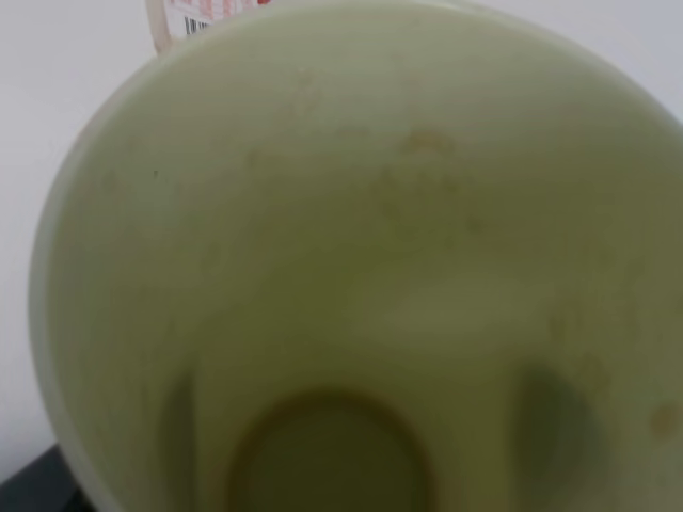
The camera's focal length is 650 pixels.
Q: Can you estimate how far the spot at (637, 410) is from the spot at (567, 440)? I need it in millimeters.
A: About 18mm
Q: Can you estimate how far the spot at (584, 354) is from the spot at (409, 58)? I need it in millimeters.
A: About 58mm
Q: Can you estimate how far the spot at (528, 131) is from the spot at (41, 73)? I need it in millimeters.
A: About 167mm
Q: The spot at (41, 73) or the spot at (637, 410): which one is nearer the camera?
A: The spot at (637, 410)
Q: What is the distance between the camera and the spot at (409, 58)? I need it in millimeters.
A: About 103mm
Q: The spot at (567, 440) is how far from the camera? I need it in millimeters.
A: About 112mm
